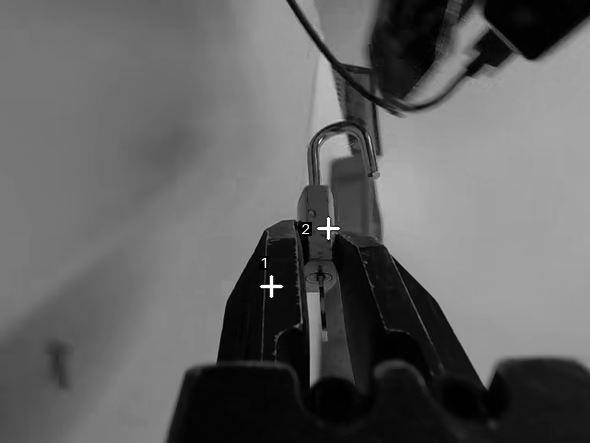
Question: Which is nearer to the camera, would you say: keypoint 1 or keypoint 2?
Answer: keypoint 1

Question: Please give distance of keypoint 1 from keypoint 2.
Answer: 3.6 centimetres

